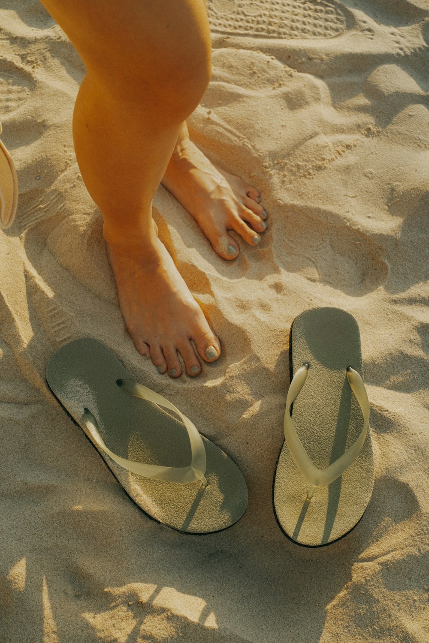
1. Does the flip flop @ x=323, y=431 fall at a range of less than 0.6 meters from the camera? Answer yes or no.
No.
2. depth of the y-shaped strap @ x=298, y=446
Looks like 0.732 meters.
3. How far apart, point to point, are the y-shaped strap @ x=298, y=446 and the flip flop @ x=323, y=431?
roughly 0.063 meters
4. which one closer to camera, the spot at pixel x=271, y=451 or the spot at pixel x=52, y=161?
The spot at pixel x=271, y=451 is closer to the camera.
5. Along the viewing direction, how far away is the spot at pixel x=58, y=159?
Depth: 0.922 meters.
6. Report the depth value at the spot at pixel x=234, y=214.
0.922 meters.
7. If you measured straight from the spot at pixel x=271, y=451 to the spot at pixel x=58, y=159 with a ruler, what would you get?
~0.457 meters
